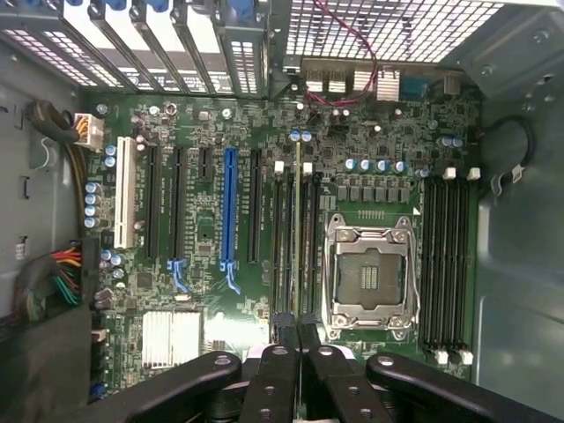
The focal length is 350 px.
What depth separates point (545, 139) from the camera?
225 mm

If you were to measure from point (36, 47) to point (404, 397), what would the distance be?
0.256 m

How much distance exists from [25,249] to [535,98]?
34.9 centimetres

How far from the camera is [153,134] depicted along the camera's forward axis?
280 mm

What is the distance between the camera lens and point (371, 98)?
0.267 meters

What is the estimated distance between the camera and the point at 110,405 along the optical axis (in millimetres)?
76

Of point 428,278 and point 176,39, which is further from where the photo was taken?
point 428,278

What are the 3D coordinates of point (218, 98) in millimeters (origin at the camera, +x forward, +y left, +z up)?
(285, 52, 97)

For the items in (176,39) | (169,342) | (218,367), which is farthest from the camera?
(169,342)

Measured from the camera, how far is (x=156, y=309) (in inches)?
11.04

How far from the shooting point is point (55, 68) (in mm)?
231

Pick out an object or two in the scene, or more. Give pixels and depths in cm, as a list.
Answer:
- single processor socket [367,275]: 28.5 cm

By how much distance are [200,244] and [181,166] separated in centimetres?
6.4

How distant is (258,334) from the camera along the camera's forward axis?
0.927ft

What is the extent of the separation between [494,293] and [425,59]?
187 mm

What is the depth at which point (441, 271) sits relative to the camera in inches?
11.32

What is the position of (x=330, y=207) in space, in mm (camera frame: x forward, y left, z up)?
(286, -40, 7)

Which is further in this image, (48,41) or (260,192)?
(260,192)
